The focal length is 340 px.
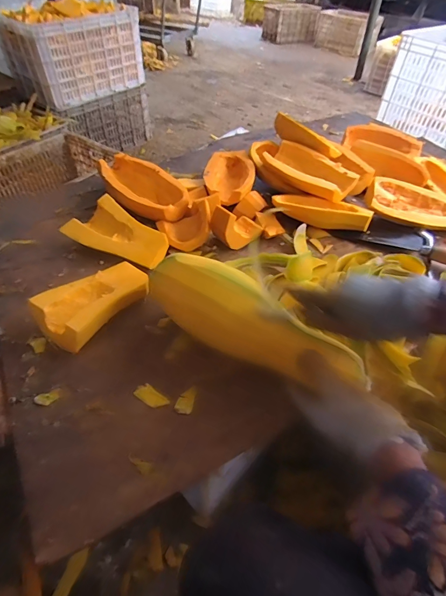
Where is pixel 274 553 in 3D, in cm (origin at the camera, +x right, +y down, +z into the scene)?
(4.2, 20.5, 28.0)

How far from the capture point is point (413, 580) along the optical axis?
0.270 metres

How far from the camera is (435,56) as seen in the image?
1.053 metres

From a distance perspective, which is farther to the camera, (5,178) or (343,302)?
(5,178)

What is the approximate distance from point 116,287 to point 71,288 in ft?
0.224

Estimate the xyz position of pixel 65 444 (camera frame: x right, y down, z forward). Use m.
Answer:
(-0.193, 0.179, 0.419)

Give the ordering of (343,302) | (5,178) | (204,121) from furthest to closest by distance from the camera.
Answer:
(204,121)
(5,178)
(343,302)

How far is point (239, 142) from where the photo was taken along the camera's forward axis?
99.6cm

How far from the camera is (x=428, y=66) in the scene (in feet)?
3.538

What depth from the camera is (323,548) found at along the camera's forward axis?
29.7 centimetres

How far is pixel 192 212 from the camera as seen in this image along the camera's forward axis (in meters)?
0.679

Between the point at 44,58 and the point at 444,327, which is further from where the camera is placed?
the point at 44,58

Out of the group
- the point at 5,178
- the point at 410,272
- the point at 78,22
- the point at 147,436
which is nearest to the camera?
the point at 147,436

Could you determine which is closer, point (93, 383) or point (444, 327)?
point (444, 327)

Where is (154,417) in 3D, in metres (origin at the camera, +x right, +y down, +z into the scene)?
(-0.089, 0.155, 0.444)

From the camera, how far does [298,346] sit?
429 millimetres

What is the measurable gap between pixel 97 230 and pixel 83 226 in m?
0.026

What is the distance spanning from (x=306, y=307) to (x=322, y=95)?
8.410ft

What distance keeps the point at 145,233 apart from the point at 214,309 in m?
0.270

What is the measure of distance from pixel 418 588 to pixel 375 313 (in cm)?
22.7

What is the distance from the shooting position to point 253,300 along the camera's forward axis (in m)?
0.444

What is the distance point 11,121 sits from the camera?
1.237 metres

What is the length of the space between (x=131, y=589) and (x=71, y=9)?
1.953 meters
